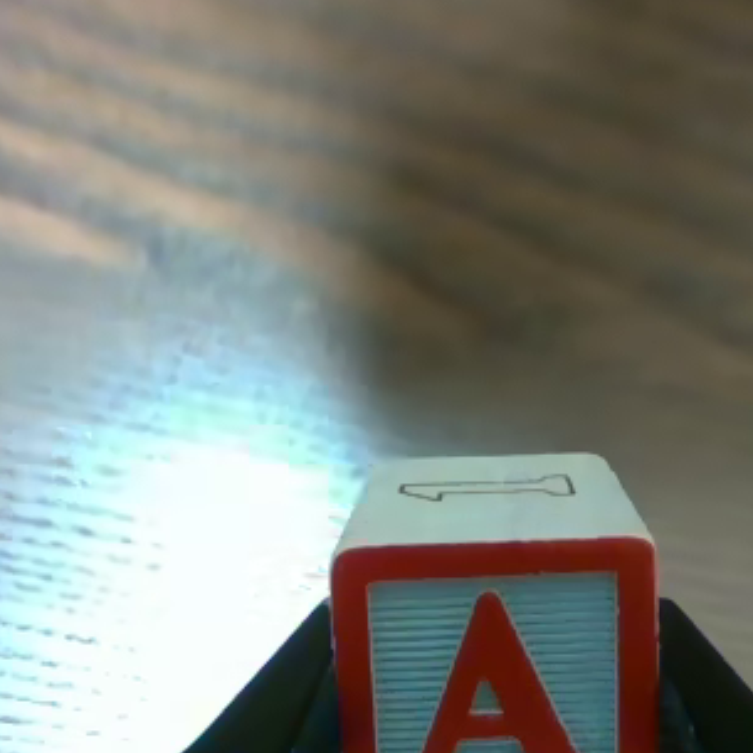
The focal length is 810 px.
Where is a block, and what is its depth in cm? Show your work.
Location: (495, 561)
Endpoints: (334, 627), (655, 627)
Span in the image = 655 - 334 = 321 px
True span ≈ 2.9 cm
Distance from the camera = focal length × true span / span in the image = 810 × 2.9 / 321 = 7.3 cm
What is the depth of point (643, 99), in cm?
14.7
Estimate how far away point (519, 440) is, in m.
0.154
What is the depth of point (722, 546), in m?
0.162
